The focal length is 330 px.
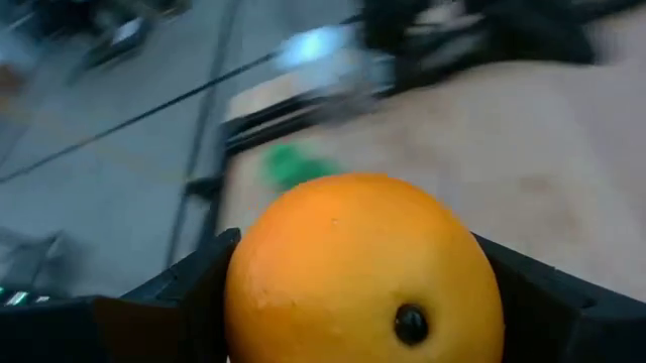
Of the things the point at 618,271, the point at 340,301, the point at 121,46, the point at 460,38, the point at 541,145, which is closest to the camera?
the point at 340,301

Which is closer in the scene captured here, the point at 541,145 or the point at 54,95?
the point at 541,145

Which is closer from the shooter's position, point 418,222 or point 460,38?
point 418,222

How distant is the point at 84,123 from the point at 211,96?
1.77 meters

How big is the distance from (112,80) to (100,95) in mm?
208

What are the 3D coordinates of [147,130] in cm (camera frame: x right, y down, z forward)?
(-144.6, -44.4, 264.2)

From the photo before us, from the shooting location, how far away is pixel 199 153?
2194mm

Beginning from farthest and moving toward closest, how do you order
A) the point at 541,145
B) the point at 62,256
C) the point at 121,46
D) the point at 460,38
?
the point at 121,46
the point at 62,256
the point at 460,38
the point at 541,145

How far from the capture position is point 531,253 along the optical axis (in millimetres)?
337

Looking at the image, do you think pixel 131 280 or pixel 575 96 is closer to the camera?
pixel 575 96

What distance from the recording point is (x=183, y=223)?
6.321 ft

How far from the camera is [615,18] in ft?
1.38

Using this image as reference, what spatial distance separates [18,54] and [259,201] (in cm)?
546.7

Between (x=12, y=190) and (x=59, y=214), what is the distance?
1123 mm

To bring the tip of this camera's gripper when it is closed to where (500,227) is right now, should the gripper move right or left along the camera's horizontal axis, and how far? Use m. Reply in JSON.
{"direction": "right", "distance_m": 0.184}

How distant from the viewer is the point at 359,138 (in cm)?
51.6

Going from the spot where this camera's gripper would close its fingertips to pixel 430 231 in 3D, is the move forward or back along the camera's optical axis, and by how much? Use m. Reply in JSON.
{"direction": "back", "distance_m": 0.037}

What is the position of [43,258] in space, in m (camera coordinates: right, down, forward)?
(-1.910, 0.498, 2.192)

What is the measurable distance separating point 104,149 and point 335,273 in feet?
11.04

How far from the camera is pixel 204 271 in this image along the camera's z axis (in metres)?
0.07

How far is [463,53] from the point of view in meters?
0.48

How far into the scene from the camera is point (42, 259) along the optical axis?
2.19m

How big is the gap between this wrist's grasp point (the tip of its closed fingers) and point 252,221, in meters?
0.45

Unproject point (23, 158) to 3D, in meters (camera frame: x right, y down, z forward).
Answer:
(-3.231, -0.283, 3.461)

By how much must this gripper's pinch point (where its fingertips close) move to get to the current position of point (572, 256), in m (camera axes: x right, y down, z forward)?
(0.235, 0.052, 0.211)

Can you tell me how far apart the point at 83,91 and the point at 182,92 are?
6.528 ft

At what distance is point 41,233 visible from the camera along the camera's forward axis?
257.5 centimetres
